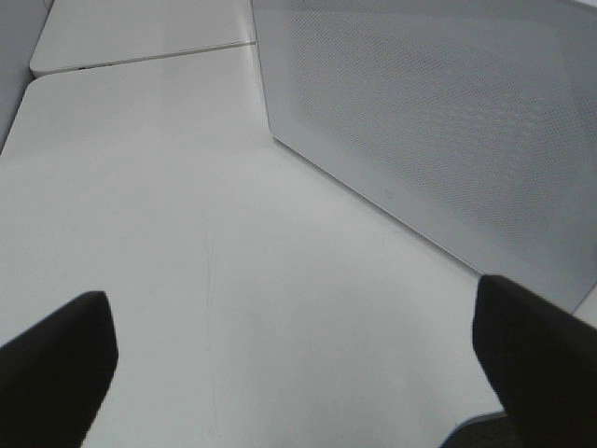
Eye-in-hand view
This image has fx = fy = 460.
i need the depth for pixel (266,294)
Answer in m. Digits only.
0.422

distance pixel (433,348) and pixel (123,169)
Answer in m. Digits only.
0.392

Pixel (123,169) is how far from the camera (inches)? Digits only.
21.6

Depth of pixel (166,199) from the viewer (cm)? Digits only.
51.0

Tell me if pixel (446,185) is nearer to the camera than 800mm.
Yes

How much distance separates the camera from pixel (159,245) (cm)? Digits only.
46.9

